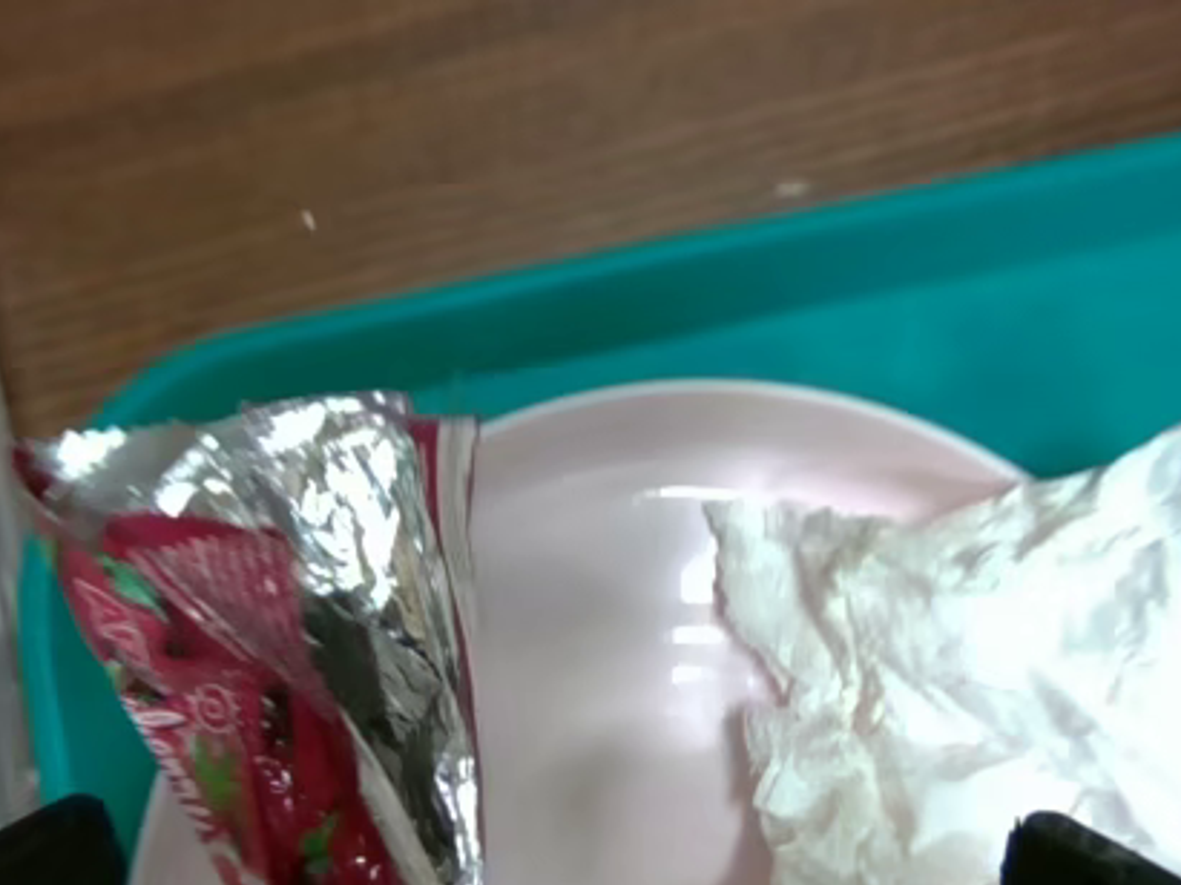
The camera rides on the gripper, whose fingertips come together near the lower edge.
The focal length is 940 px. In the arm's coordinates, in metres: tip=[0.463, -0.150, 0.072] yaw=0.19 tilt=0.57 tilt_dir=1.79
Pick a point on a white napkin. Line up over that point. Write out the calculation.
White napkin: at (995, 645)
Spot straight below the gripper: (566, 761)
Gap right in the picture ≈ 0.064 m
Gap up in the picture ≈ 0.021 m
Picture right, in the arm's axes = (cos(yaw), sin(yaw)) = (cos(0.19), sin(0.19)) = (0.982, 0.189)
Picture up, in the arm's axes = (-sin(yaw), cos(yaw)) = (-0.189, 0.982)
Move = gap right · picture right + gap up · picture up = 0.064 · (0.982, 0.189) + 0.021 · (-0.189, 0.982) = (0.059, 0.033) m
Target = tip + move = (0.463, -0.150) + (0.059, 0.033) = (0.522, -0.117) m
Length of the move = √(0.059² + 0.033²) = 0.068 m
Lined up before moving (within 0.02 m)? 0.068 ≥ 0.02, so no
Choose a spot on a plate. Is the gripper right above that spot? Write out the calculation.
Plate: at (616, 691)
Spot straight below the gripper: (566, 761)
Gap right in the picture ≈ 0.009 m
Gap up in the picture ≈ 0.013 m
Picture right, in the arm's axes = (cos(yaw), sin(yaw)) = (cos(0.19), sin(0.19)) = (0.982, 0.189)
Picture up, in the arm's axes = (-sin(yaw), cos(yaw)) = (-0.189, 0.982)
Move = gap right · picture right + gap up · picture up = 0.009 · (0.982, 0.189) + 0.013 · (-0.189, 0.982) = (0.006, 0.014) m
Target = tip + move = (0.463, -0.150) + (0.006, 0.014) = (0.469, -0.136) m
Length of the move = √(0.006² + 0.014²) = 0.015 m
Lined up (within 0.02 m)? 0.015 < 0.02, so yes
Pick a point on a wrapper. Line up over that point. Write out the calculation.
Wrapper: at (260, 530)
Spot straight below the gripper: (566, 761)
Gap right in the picture ≈ -0.039 m
Gap up in the picture ≈ 0.035 m
Picture right, in the arm's axes = (cos(yaw), sin(yaw)) = (cos(0.19), sin(0.19)) = (0.982, 0.189)
Picture up, in the arm's axes = (-sin(yaw), cos(yaw)) = (-0.189, 0.982)
Move = gap right · picture right + gap up · picture up = -0.039 · (0.982, 0.189) + 0.035 · (-0.189, 0.982) = (-0.045, 0.027) m
Target = tip + move = (0.463, -0.150) + (-0.045, 0.027) = (0.418, -0.123) m
Length of the move = √((-0.045)² + 0.027²) = 0.052 m
Lined up before moving (within 0.02 m)? 0.052 ≥ 0.02, so no
